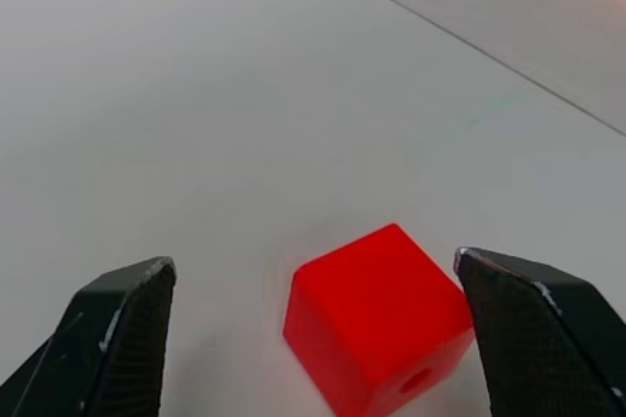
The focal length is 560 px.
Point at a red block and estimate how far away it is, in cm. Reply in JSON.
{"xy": [384, 319], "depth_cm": 10.0}
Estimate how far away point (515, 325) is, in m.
0.082
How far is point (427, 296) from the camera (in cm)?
10.3
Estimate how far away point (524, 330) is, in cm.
7.8
